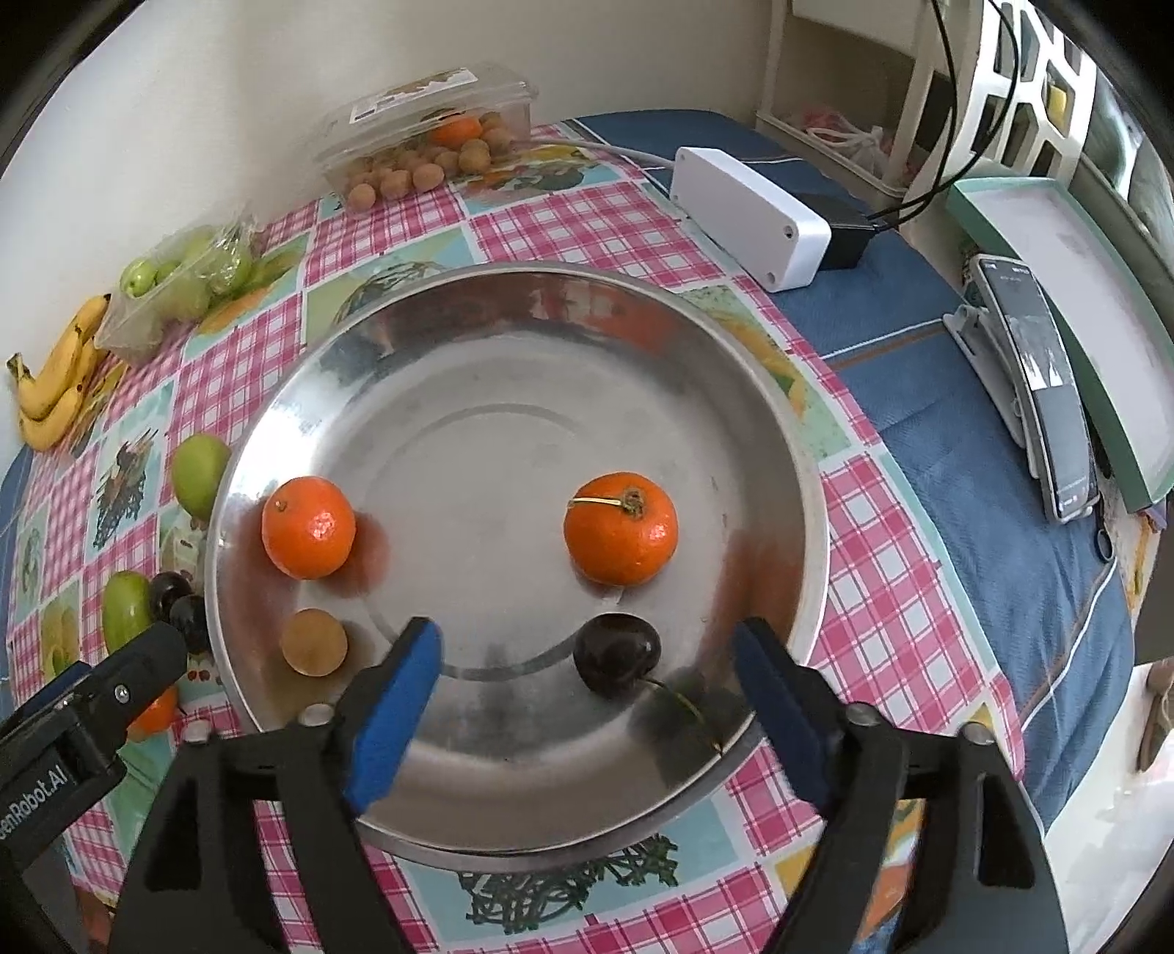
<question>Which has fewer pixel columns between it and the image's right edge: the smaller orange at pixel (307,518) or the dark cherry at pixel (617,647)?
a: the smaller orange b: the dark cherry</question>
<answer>b</answer>
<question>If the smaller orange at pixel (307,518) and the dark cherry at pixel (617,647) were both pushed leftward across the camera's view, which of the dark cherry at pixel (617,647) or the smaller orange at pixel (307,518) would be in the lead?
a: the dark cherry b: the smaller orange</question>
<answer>b</answer>
